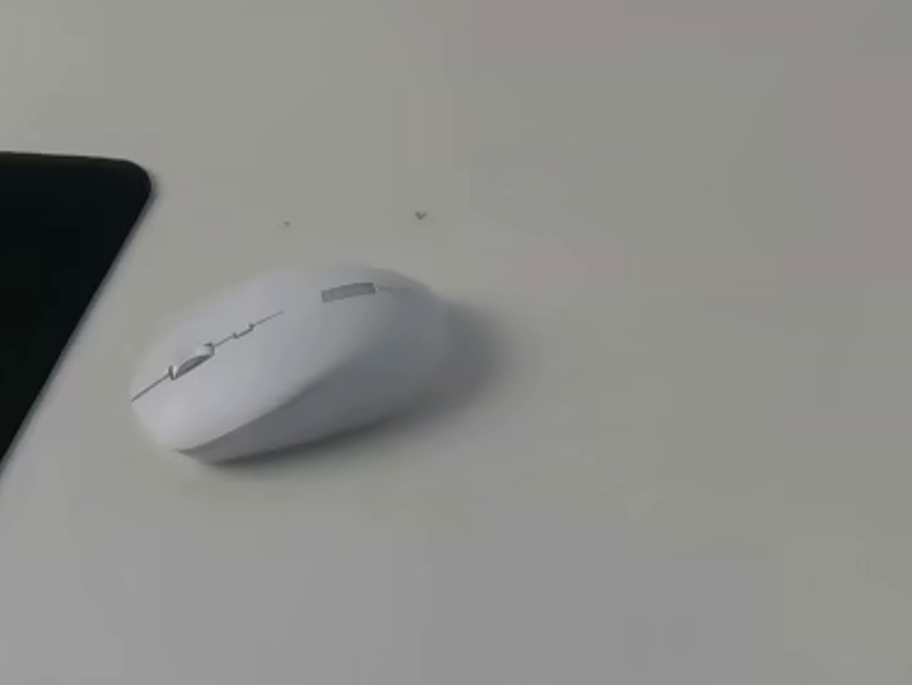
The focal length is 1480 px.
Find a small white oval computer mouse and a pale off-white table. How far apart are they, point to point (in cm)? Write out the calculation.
Small white oval computer mouse: at (291, 364), depth: about 46.6 cm
Pale off-white table: at (871, 515), depth: about 45.1 cm
Offset across the image: about 18.5 cm
Depth offset = 46.6 - 45.1 = 1.5 cm
Total distance = sqrt(offset across the image^2 + depth offset^2) = sqrt(18.5^2 + 1.5^2) = 18.6 cm
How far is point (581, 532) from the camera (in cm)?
45.0
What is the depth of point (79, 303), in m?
0.532
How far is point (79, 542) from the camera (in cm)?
45.5
